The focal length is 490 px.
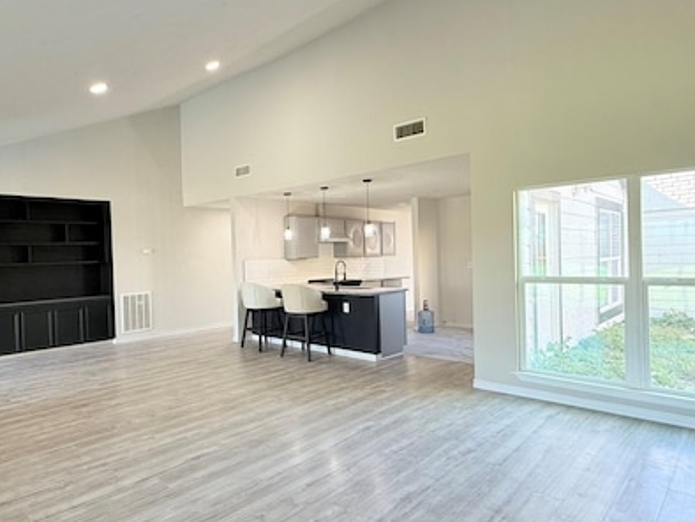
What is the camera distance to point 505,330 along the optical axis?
496 cm

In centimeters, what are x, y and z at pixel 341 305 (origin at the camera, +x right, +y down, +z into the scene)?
(-14, 61, 670)

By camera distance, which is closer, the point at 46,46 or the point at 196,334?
the point at 46,46

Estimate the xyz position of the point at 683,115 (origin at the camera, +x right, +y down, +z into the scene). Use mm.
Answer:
(2418, -1072, 4053)

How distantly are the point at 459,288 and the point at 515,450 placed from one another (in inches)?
237

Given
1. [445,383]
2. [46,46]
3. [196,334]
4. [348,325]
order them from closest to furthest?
[46,46] → [445,383] → [348,325] → [196,334]

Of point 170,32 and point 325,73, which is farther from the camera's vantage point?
point 325,73

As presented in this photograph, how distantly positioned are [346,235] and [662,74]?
5658mm

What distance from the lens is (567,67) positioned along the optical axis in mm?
4454

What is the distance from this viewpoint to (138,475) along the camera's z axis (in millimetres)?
2986

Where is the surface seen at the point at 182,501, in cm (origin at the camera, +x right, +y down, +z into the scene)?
(-95, 137, 269)

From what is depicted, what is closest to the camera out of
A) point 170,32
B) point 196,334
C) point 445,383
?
point 170,32

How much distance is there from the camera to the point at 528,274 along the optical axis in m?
4.91

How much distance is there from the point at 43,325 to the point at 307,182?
454 cm

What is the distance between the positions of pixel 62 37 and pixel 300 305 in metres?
4.38

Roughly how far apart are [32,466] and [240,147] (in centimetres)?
513

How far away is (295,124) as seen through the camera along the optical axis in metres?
6.45

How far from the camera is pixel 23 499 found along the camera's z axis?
8.59 feet

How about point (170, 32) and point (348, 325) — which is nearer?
point (170, 32)

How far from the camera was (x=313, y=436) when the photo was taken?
12.3 ft

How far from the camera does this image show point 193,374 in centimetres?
560

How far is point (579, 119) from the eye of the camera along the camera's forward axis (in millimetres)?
4439

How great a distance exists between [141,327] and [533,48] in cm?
693
